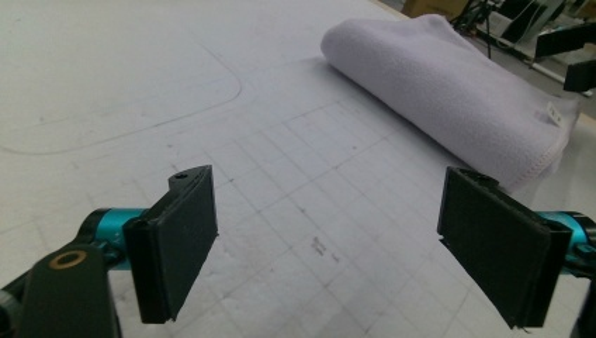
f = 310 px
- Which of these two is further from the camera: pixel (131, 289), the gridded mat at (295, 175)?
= gridded mat at (295, 175)
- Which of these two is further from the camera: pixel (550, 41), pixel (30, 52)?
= pixel (550, 41)
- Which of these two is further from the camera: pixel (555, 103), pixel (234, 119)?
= pixel (555, 103)
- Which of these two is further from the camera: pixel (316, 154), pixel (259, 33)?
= pixel (259, 33)
